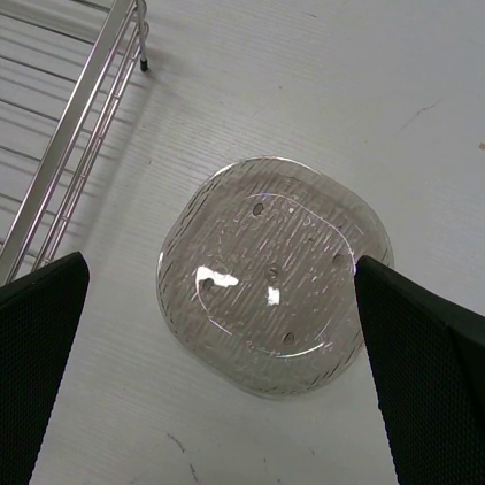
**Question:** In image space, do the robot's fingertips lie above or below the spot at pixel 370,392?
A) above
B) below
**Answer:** A

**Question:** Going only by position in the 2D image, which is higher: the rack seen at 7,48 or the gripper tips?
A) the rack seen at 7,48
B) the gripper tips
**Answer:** A

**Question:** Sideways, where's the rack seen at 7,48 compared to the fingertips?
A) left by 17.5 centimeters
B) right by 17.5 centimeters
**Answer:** A

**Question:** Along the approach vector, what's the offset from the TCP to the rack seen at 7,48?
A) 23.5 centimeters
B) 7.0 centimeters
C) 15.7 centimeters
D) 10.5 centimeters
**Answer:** A

